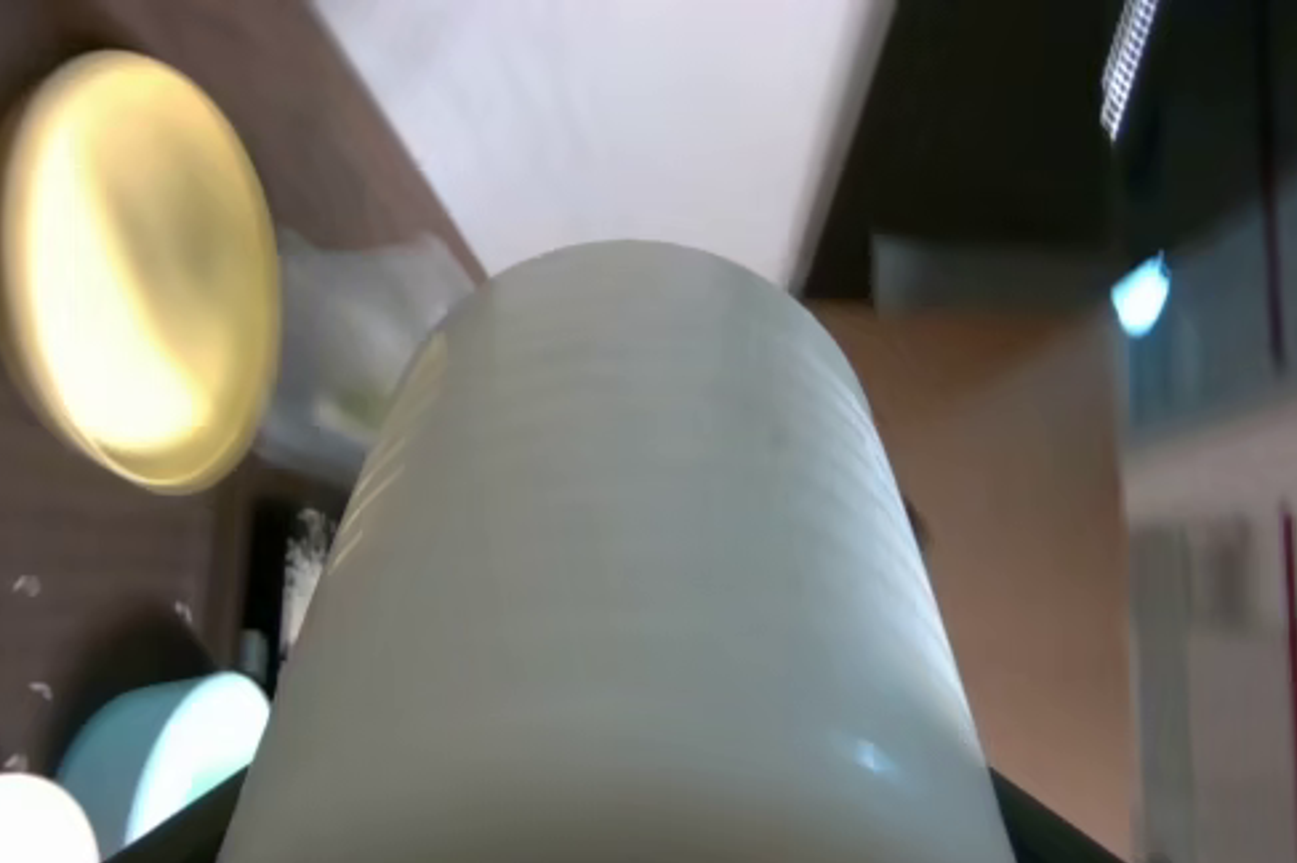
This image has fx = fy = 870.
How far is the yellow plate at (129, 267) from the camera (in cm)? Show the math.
True size ≈ 17.6 cm
Opposite edges: (129, 54), (129, 478)
Size in the image = 478 − 54 = 424 px
Depth = focal length × true size / size in the image = 870 × 17.6 / 424 = 36.1 cm
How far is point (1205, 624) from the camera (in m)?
2.976
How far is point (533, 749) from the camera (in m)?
0.061
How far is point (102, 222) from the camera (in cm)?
36.5
